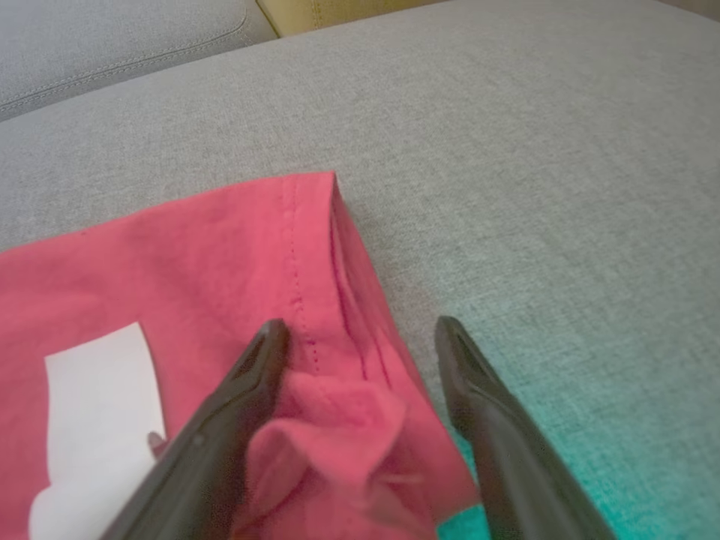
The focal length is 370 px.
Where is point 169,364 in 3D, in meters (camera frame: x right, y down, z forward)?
(-0.051, 0.025, 0.095)

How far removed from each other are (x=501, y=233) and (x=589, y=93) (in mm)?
105

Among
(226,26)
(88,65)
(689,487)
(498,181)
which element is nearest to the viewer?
(689,487)

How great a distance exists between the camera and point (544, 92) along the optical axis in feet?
0.584

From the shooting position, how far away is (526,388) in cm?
9.1

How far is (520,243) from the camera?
12.0 cm

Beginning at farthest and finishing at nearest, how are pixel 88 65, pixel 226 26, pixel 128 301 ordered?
1. pixel 226 26
2. pixel 88 65
3. pixel 128 301

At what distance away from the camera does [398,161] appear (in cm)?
15.1

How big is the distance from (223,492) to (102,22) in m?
0.554

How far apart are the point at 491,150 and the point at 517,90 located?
0.052m

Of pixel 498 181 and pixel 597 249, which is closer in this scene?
pixel 597 249

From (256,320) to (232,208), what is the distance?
0.039 m

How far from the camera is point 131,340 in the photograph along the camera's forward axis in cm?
10.0

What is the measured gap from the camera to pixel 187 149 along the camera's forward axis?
0.169 metres

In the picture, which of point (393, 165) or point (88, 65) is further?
point (88, 65)

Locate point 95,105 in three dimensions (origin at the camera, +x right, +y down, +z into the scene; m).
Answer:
(-0.162, -0.101, 0.227)

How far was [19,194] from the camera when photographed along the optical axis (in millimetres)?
163

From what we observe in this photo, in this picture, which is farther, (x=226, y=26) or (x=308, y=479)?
(x=226, y=26)

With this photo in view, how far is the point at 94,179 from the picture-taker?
0.162 meters

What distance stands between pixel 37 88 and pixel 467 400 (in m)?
0.531

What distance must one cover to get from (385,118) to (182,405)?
0.142 metres

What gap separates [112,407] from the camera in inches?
3.53

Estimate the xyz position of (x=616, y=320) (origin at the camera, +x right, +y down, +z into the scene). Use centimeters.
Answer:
(7.1, 1.4, 10.1)
